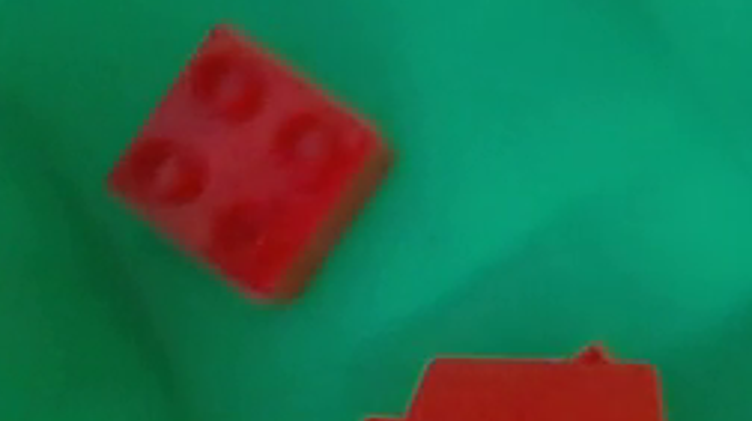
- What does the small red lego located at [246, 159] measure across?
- About 3.4 centimeters, judging by the image.
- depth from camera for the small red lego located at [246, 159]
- Close to 17.8 centimeters.
